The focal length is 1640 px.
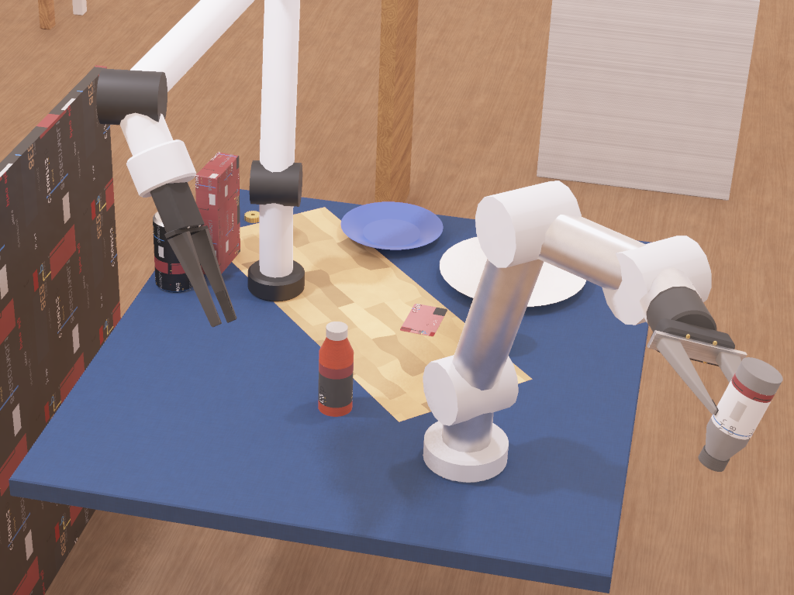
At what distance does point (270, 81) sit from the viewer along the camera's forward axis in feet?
8.025

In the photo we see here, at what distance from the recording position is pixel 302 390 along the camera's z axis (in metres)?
2.351

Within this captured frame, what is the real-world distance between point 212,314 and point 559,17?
2.426 m

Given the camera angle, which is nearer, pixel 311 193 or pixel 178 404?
pixel 178 404

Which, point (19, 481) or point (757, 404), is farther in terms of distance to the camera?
point (19, 481)

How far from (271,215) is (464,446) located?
21.38 inches

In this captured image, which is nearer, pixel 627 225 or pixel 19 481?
pixel 19 481

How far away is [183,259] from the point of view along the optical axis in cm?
196.7

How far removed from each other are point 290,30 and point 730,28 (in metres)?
1.974

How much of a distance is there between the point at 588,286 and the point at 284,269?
19.41 inches

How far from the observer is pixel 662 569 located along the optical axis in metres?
3.021

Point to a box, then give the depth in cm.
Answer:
(221, 205), 257.4 cm

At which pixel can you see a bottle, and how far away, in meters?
[739,412], 1.658 meters

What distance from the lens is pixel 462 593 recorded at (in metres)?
2.944

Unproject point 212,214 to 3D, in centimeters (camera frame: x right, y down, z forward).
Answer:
(-28.9, -13.0, 256.9)

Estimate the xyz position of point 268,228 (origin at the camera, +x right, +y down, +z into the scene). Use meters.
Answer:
(-0.197, -0.107, 2.518)

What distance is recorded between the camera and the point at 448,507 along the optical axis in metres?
2.130

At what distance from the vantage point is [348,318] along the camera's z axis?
99.61 inches

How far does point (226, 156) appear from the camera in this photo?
2604 mm
